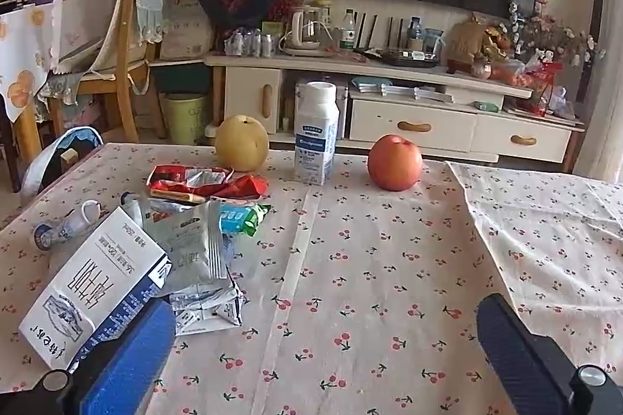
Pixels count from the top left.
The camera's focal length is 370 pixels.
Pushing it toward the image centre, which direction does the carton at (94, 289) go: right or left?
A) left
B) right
B)
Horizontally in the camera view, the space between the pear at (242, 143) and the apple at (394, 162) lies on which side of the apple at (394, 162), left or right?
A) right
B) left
B)
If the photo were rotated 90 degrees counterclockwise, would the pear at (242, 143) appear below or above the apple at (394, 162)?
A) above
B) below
B)
